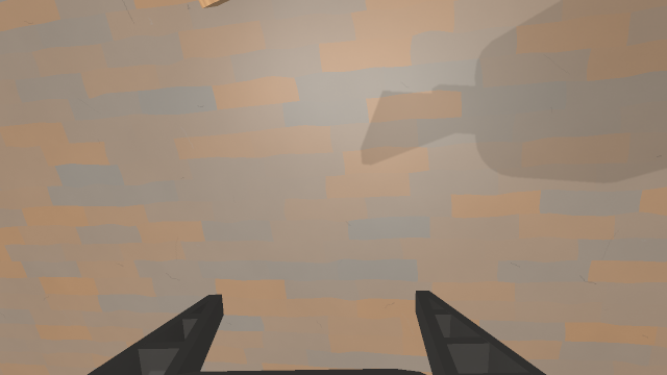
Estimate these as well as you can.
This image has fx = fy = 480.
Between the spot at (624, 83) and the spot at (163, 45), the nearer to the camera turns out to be the spot at (624, 83).
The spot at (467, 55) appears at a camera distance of 9.1 inches.
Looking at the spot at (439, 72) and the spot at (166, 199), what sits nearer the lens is the spot at (439, 72).
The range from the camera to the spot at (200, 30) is 10.0 inches.
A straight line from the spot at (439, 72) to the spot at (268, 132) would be 3.8 inches long.
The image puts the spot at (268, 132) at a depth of 10.6 inches.
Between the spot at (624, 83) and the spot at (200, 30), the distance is 8.3 inches.
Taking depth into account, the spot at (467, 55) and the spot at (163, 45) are 6.3 inches apart.
